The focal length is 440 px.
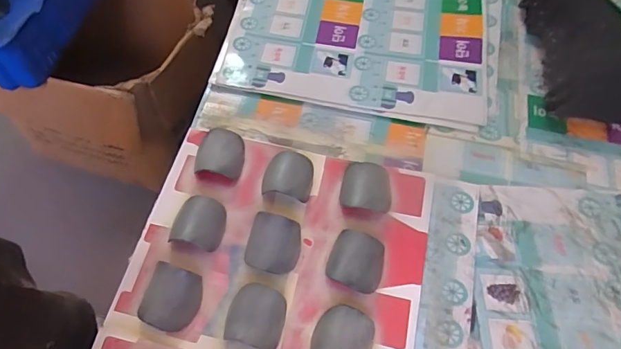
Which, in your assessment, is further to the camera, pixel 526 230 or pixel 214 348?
pixel 526 230

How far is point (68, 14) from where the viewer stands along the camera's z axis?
133.0cm

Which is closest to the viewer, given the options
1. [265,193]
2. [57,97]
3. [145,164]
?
[265,193]

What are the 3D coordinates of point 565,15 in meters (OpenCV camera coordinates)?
(0.522, -0.326, 1.000)

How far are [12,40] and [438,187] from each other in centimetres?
101.0

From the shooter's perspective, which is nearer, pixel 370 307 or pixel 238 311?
pixel 238 311

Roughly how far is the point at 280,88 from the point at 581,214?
0.604 metres

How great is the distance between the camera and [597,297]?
73.7 cm

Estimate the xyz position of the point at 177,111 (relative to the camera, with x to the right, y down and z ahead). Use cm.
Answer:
(-43.1, -19.9, 139.0)

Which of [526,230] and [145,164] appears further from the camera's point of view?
[145,164]

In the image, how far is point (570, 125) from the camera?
92.3 cm

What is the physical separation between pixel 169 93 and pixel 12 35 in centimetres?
45.5

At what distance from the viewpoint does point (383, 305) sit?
2.260ft

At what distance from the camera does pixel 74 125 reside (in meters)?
1.260

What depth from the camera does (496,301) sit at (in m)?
0.710

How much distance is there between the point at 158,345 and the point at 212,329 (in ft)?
0.269

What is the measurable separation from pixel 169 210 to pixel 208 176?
92 mm

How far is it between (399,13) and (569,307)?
0.701m

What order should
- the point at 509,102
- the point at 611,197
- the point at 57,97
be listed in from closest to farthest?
the point at 611,197 → the point at 509,102 → the point at 57,97

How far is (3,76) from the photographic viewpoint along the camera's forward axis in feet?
3.607

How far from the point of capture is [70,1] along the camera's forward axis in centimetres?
131.1

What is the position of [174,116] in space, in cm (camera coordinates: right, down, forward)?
(-44.1, -18.4, 139.4)

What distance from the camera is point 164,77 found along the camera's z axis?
1350 mm
